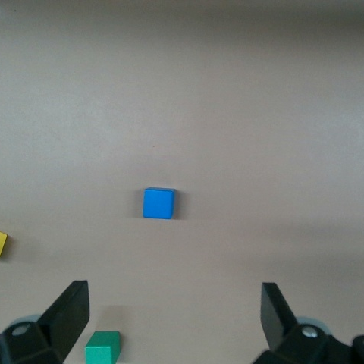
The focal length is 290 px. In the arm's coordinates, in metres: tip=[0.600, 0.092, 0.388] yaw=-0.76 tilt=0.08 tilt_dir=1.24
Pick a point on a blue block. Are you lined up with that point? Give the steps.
Blue block: at (158, 203)
Going straight down, the gripper lands at: (197, 206)
Gap right in the picture ≈ -0.066 m
Gap up in the picture ≈ 0.012 m
Picture right, in the arm's axes = (cos(yaw), sin(yaw)) = (cos(-0.76), sin(-0.76)) = (0.725, -0.689)
Picture up, in the arm's axes = (-sin(yaw), cos(yaw)) = (0.689, 0.725)
Move = gap right × picture right + gap up × picture up = -0.066 × (0.725, -0.689) + 0.012 × (0.689, 0.725) = (-0.040, 0.054) m
Goal = tip + move = (0.600, 0.092) + (-0.040, 0.054) = (0.560, 0.146) m
Distance to move = √((-0.040)² + 0.054²) = 0.067 m
Lined up (within 0.02 m)? 0.067 ≥ 0.02, so no
